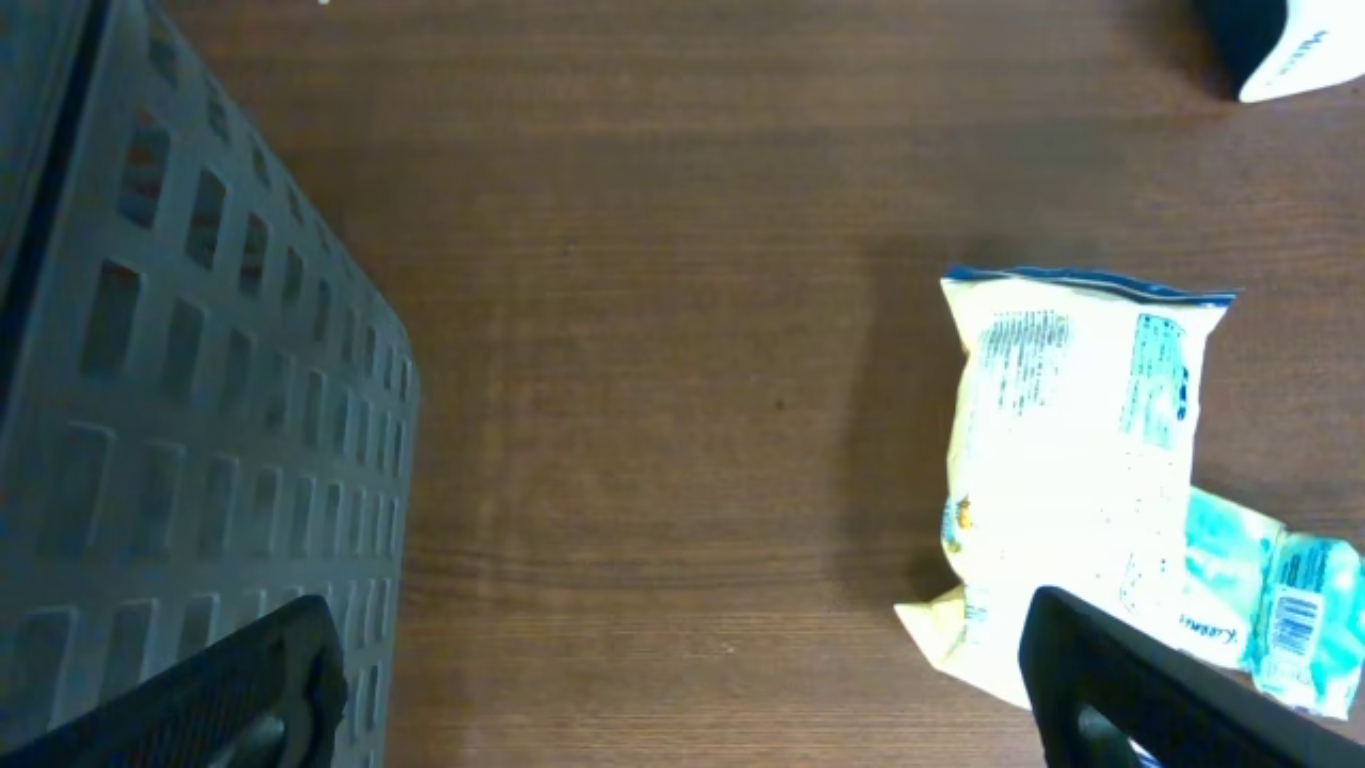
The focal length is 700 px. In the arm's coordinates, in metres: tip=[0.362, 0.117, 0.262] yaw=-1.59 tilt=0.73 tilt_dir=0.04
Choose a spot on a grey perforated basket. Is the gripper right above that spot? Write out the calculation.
Grey perforated basket: at (210, 391)
Going straight down, the gripper lands at: (709, 592)
Error right in the picture ~ -0.130 m
Error up in the picture ~ 0.053 m
Picture right, in the arm's axes = (cos(yaw), sin(yaw)) = (cos(-1.59), sin(-1.59)) = (-0.019, -1.000)
Picture up, in the arm's axes = (-sin(yaw), cos(yaw)) = (1.000, -0.019)
Move = error right * picture right + error up * picture up = -0.130 * (-0.019, -1.000) + 0.053 * (1.000, -0.019) = (0.055, 0.129) m
New position = tip + move = (0.362, 0.117) + (0.055, 0.129) = (0.417, 0.246) m
Length of the move = sqrt(0.055**2 + 0.129**2) = 0.140 m
Lined up (within 0.02 m)? 0.140 >= 0.02, so no
